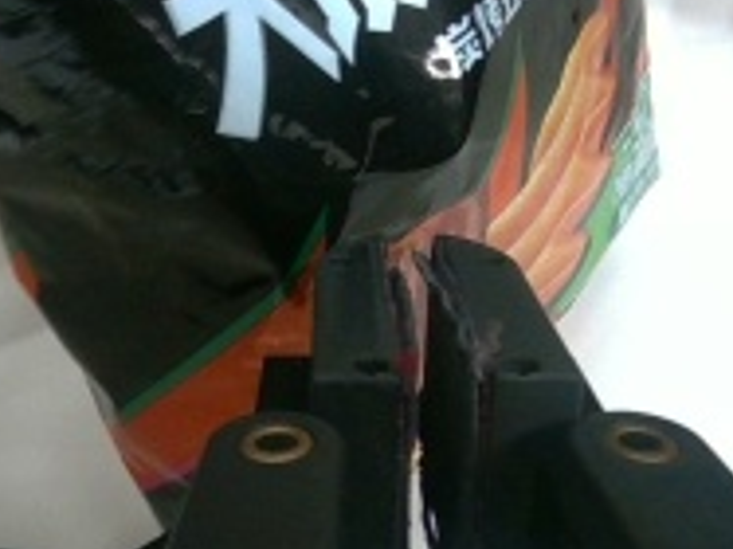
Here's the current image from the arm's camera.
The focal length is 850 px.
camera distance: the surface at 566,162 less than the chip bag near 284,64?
no
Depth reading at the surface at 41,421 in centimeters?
approx. 19.1 centimeters
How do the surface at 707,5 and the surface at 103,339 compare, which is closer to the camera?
the surface at 103,339
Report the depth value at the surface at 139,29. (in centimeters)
approx. 9.4 centimeters
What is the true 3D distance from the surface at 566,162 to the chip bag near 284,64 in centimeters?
approx. 6.5 centimeters
